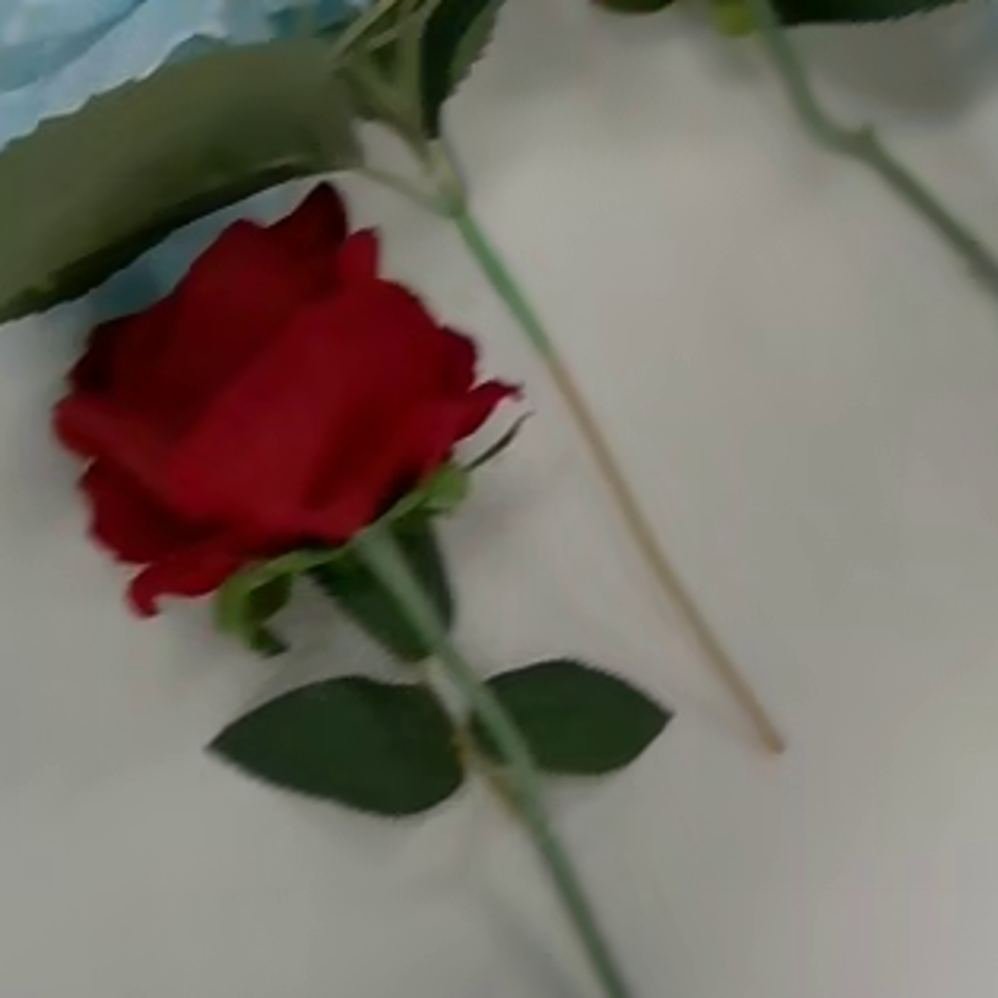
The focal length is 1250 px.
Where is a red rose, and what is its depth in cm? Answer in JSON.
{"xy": [280, 388], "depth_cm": 22.1}
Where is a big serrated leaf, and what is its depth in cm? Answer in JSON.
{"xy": [296, 118], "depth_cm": 23.5}
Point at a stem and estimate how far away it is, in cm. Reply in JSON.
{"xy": [384, 556], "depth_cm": 26.5}
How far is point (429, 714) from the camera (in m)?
0.294
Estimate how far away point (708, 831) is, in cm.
33.7
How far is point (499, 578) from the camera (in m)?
0.318
